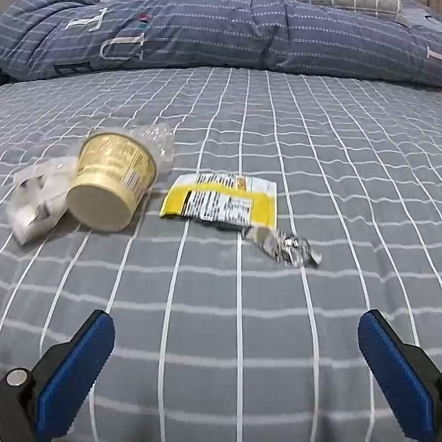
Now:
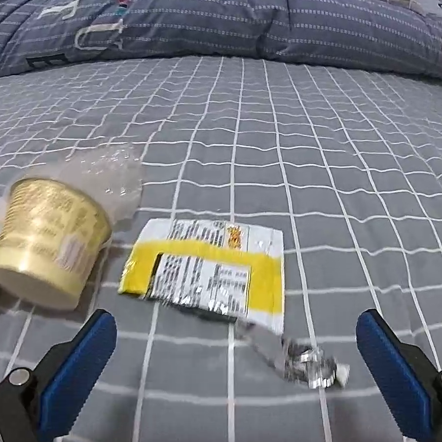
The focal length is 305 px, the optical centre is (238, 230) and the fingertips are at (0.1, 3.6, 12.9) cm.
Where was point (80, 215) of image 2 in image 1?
[139, 159]
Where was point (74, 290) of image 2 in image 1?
[131, 207]
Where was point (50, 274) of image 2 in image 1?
[118, 190]
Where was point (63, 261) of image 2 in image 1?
[127, 184]
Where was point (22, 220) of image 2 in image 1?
[98, 157]
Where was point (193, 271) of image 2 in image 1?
[214, 199]
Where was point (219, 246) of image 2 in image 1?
[231, 187]
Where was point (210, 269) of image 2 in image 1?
[225, 199]
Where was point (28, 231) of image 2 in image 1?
[103, 163]
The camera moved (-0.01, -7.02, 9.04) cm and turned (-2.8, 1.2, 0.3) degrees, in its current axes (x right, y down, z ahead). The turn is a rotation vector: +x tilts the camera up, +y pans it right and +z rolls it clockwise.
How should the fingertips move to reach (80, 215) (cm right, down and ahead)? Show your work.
Same point in image 1: (139, 159)
Lens distortion: too large to triangulate
Depth ≈ 17.3 cm
Right of the camera ≈ -9.9 cm
Down from the camera ≈ -0.9 cm
From the fingertips = (right, down, depth) - fingertips = (-9.9, -0.9, 17.3) - (0.1, 3.6, 12.9) = (-10.0, -4.5, 4.4) cm
Would the fingertips close on that exact spot? no
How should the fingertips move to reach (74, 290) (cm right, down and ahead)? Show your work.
Same point in image 1: (131, 207)
Lens distortion: too large to triangulate
Depth ≈ 16.3 cm
Right of the camera ≈ -9.9 cm
Down from the camera ≈ 3.6 cm
From the fingertips = (right, down, depth) - fingertips = (-9.9, 3.6, 16.3) - (0.1, 3.6, 12.9) = (-10.0, 0.0, 3.4) cm
Would the fingertips close on that exact spot? no
